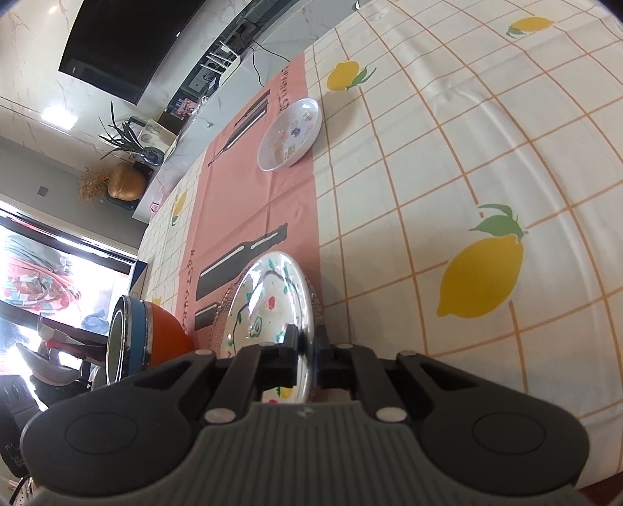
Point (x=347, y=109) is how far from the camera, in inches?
About 10.0 in.

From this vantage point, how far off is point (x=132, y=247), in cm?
About 238.3 cm.

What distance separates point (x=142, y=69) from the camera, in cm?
About 123.2 cm.

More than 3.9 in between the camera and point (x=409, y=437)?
Nope.

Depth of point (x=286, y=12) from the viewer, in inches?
About 40.6 in.

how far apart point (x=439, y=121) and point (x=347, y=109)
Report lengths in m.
About 0.108 m.

